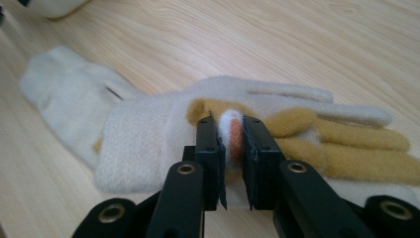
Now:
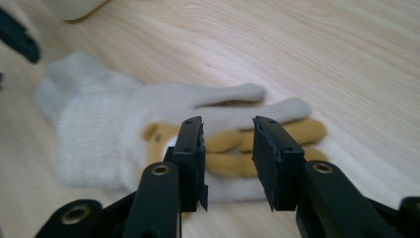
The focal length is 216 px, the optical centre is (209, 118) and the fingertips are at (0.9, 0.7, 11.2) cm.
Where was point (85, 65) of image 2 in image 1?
[67, 58]
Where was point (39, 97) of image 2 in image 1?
[23, 85]
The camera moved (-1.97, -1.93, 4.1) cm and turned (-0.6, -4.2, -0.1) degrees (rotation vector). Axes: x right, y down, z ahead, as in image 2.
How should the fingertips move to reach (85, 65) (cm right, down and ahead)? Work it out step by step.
In image 1: (67, 58)
Lens distortion: small
Corrected for the turn = (67, 58) rotated by (0.6, 4.2, 0.1) degrees = (88, 58)
Shift in y = 58 - 65 = -7 px, too small to triangulate
Depth ≈ 22.2 cm
Right of the camera ≈ -12.9 cm
Down from the camera ≈ -5.5 cm
Offset = (right, down, depth) - fingertips = (-12.9, -5.5, 22.2) - (0.9, 0.7, 11.2) = (-13.8, -6.2, 11.0) cm
Between the fingers? no
